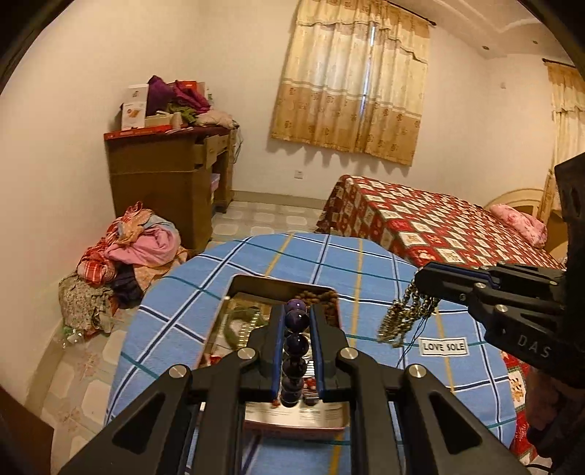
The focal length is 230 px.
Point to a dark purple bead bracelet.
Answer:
[294,346]

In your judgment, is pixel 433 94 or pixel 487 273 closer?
pixel 487 273

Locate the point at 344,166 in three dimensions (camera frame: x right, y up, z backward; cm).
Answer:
(51.3, 87.5, -215.3)

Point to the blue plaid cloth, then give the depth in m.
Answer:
[365, 263], 0.447 m

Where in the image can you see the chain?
(406, 316)

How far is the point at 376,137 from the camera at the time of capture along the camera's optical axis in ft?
6.191

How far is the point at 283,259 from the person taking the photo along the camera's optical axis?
421mm

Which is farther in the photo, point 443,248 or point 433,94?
point 433,94

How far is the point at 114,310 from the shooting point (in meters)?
0.838

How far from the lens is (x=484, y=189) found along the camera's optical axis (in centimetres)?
205.2

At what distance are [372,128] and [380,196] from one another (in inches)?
49.91

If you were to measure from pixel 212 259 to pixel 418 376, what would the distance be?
375 millimetres

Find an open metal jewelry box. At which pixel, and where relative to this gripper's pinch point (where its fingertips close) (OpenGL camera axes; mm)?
(238, 288), offset (-83, -19, -191)

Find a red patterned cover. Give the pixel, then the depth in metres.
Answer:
[420,219], 0.813 metres

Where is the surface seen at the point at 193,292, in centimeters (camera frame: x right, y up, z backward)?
(-15.1, -6.1, -30.8)

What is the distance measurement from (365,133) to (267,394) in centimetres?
228.2

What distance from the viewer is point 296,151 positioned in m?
2.052

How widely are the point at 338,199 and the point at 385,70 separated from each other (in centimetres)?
156.0

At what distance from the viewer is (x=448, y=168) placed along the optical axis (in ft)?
6.760

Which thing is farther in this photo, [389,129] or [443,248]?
[389,129]

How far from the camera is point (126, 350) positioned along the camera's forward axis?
0.649 feet

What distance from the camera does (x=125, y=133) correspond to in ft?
2.590
